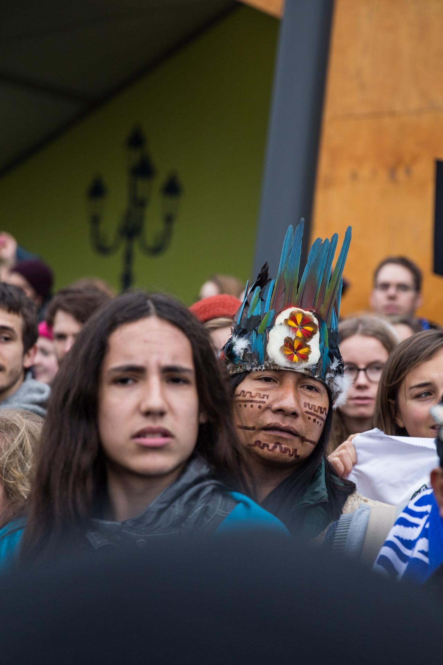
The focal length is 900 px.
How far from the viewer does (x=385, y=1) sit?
251 inches

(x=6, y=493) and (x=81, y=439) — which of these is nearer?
(x=81, y=439)

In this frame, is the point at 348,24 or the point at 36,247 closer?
the point at 348,24

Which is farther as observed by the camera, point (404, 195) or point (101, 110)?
point (101, 110)

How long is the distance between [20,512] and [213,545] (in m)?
1.66

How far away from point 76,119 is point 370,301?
286 inches

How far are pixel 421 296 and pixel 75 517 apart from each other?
402cm

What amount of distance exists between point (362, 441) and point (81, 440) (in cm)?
125

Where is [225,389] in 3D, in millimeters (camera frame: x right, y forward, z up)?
(8, 2033, -129)

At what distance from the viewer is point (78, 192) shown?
40.5 feet

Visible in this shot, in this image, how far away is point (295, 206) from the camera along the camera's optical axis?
6.38 m

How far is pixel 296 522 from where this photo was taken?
2.36 meters

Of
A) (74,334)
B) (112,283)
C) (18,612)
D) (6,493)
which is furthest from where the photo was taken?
(112,283)

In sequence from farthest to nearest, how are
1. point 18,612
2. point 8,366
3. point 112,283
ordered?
point 112,283, point 8,366, point 18,612

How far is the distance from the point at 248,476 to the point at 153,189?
9.77m

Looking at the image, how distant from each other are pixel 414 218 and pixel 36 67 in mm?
5866

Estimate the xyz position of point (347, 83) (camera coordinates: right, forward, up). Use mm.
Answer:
(919, 6531, 1808)

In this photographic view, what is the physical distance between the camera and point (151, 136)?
11.5 meters

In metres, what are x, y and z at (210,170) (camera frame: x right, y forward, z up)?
(-0.13, 11.02, 1.99)

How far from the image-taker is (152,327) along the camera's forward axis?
1.94 meters

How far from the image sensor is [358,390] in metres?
3.80

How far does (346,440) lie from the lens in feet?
10.0

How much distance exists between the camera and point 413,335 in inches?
123
